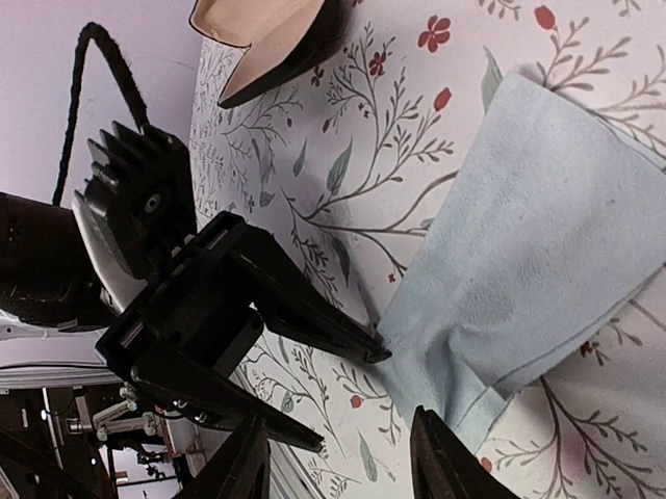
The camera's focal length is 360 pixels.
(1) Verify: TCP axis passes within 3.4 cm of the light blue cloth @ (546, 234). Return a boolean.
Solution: False
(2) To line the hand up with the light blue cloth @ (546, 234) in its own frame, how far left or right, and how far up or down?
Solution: 58 mm right; 53 mm up
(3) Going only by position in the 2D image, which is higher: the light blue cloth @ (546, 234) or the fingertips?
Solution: The light blue cloth @ (546, 234)
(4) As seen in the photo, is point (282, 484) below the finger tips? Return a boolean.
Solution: True
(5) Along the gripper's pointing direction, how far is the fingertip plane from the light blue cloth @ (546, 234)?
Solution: 17 mm
